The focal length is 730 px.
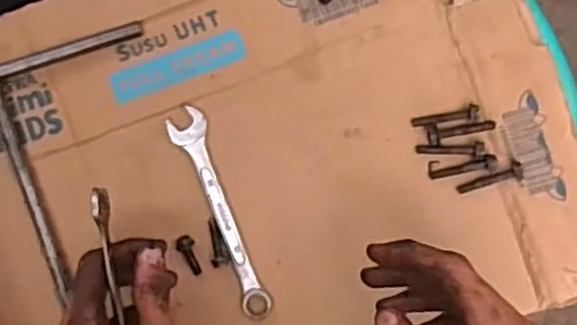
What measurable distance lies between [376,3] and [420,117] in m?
0.075

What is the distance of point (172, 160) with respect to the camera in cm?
46.4

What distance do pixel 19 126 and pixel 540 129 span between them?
0.320 meters

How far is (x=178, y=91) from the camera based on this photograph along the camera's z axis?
17.92 inches

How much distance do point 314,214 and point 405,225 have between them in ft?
0.190

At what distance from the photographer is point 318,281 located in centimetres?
47.1

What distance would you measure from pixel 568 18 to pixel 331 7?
1.791ft

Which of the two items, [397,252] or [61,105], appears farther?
[61,105]

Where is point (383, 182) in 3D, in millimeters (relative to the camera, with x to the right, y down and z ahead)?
(59, 12, 462)

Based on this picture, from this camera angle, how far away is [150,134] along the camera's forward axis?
0.462m

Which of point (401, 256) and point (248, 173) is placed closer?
point (401, 256)

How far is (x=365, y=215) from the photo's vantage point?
0.465m

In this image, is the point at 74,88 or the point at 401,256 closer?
the point at 401,256

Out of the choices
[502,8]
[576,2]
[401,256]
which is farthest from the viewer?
[576,2]

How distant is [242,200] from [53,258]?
0.412ft

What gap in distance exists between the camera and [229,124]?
0.459 m

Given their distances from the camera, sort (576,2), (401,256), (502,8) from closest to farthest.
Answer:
(401,256) → (502,8) → (576,2)

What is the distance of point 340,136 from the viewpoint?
0.460 m

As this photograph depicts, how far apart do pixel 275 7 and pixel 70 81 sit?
13.7cm

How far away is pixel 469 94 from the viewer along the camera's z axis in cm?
45.2

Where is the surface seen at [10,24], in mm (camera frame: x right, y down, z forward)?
(-176, -87, 457)

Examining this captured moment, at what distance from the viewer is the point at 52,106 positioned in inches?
17.94

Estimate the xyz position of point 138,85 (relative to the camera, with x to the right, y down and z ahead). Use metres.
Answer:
(-0.094, -0.049, 0.456)
